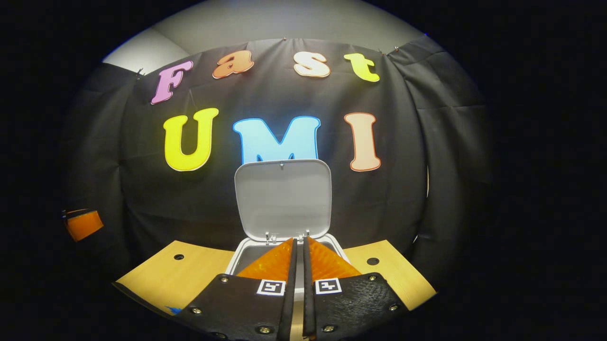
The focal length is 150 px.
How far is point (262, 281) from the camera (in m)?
0.063
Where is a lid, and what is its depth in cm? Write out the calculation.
Location: (283, 187)
Endpoints: (237, 203), (331, 197)
Size in pixels = √((331 - 237)² + (203 - 197)²) = 94 px
Physical size ≈ 18.8 cm
Distance = focal length · physical size / size in pixels = 150 · 18.8 / 94 = 30.0 cm
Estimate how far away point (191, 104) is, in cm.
51.1
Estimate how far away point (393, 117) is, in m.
0.613
